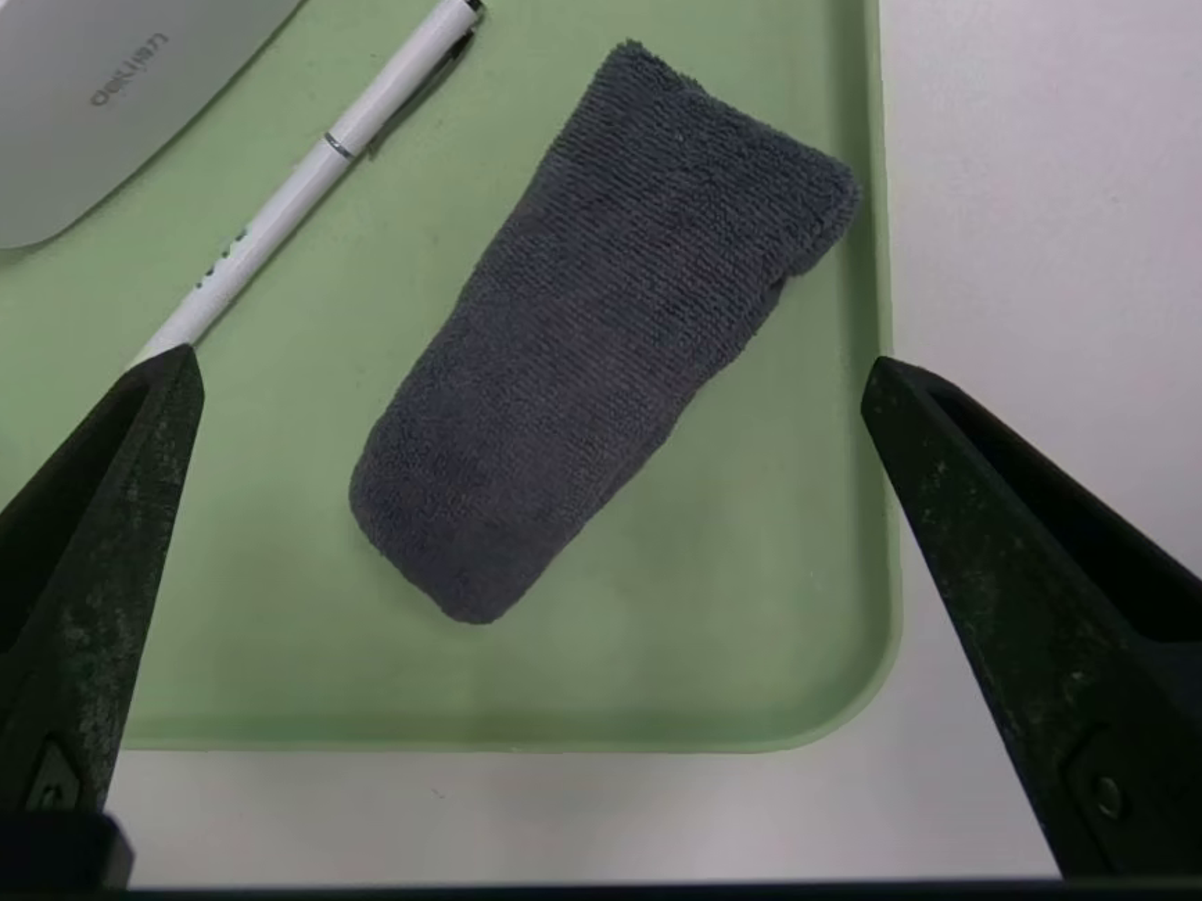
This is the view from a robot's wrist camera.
open gripper how much for the rolled dark grey cloth?
[A] 5.2 cm [B] 7.3 cm [C] 3.6 cm
=> [A]
How long is the rolled dark grey cloth, measured along its longest visible side?
[A] 17.9 cm [B] 27.6 cm [C] 11.6 cm
=> [C]
How far off is the rolled dark grey cloth from whoever took this picture?
[A] 17.2 cm [B] 30.3 cm
=> [A]
